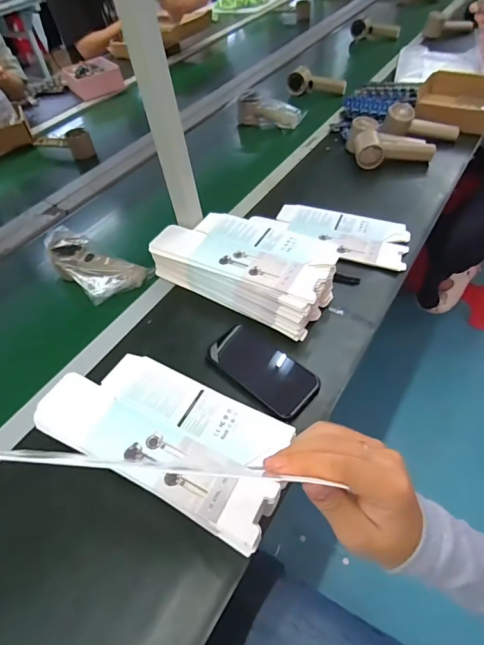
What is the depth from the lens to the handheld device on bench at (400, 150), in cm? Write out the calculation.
Edge pixels: (353, 142), (432, 159)
Real size parallel to the image plane ≈ 16.6 cm
Size in the image = sqrt((432 - 353)^2 + (159 - 142)^2) = 81 px
Focal length ≈ 400 px
Distance = focal length * real size / size in the image = 400 * 16.6 / 81 = 82.0 cm
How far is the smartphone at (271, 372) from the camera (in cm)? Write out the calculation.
Edge pixels: (220, 337), (306, 405)
Real size parallel to the image plane ≈ 14.5 cm
Size in the image = sqrt((306 - 220)^2 + (405 - 337)^2) = 110 px
Distance = focal length * real size / size in the image = 400 * 14.5 / 110 = 52.7 cm
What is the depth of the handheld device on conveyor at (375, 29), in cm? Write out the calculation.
Edge pixels: (350, 29), (400, 29)
Real size parallel to the image plane ≈ 17.4 cm
Size in the image = 400 - 350 = 50 px
Distance = focal length * real size / size in the image = 400 * 17.4 / 50 = 139.2 cm
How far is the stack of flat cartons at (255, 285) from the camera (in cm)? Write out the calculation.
Edge pixels: (168, 227), (329, 303)
Real size parallel to the image plane ≈ 27.3 cm
Size in the image = sqrt((329 - 168)^2 + (303 - 227)^2) = 178 px
Distance = focal length * real size / size in the image = 400 * 27.3 / 178 = 61.3 cm
